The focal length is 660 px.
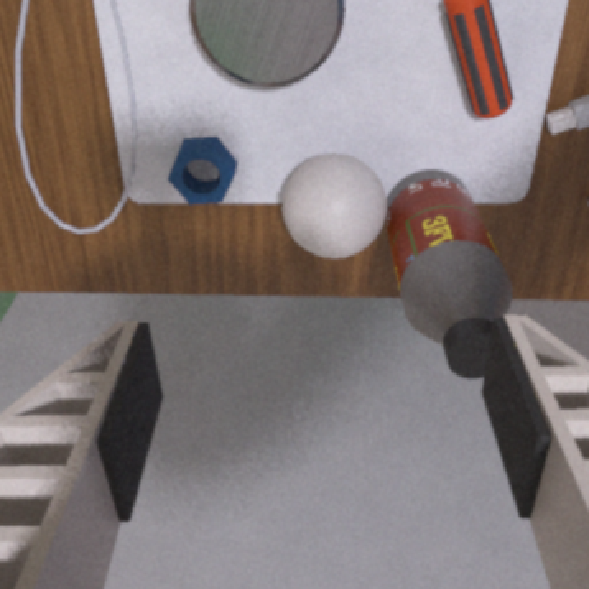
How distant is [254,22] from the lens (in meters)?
0.351

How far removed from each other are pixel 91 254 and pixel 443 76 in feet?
0.904

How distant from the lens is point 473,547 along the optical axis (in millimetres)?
665

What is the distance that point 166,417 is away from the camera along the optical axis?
801 mm

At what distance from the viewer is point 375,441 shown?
2.537 feet

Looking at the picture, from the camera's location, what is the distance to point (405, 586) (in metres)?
0.631

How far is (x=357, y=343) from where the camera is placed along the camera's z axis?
917mm

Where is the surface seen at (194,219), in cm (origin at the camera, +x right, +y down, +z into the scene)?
(-7.0, -5.3, 46.4)

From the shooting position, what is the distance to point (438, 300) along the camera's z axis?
0.348 m

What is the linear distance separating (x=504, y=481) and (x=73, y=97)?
0.589m

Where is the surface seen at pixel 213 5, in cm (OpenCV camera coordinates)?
(-4.4, -15.5, 34.7)

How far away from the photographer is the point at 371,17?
0.382 metres
